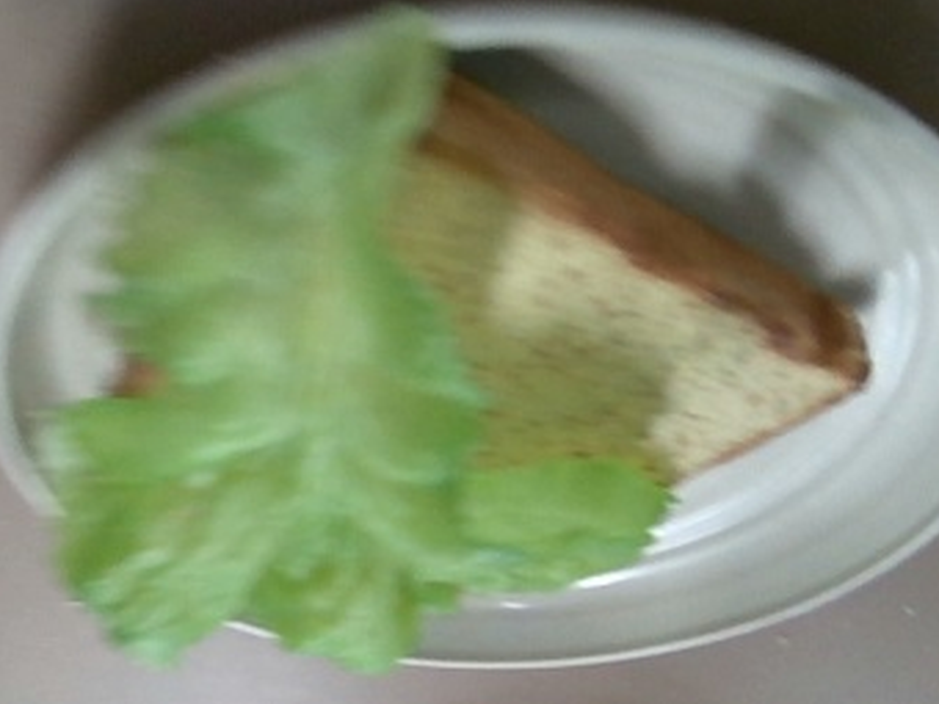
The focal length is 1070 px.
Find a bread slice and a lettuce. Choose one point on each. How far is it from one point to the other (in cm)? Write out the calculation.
Bread slice: at (625, 332), depth ≈ 18.5 cm
Lettuce: at (288, 490), depth ≈ 19.8 cm
Difference across the image ≈ 6.6 cm
Depth difference = 19.8 − 18.5 = 1.3 cm
Total distance = √(difference across the image² + depth difference²) = √(6.6² + 1.3²) = 6.7 cm
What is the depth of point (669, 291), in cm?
17.8
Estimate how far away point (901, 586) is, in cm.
30.5
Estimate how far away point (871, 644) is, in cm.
33.6
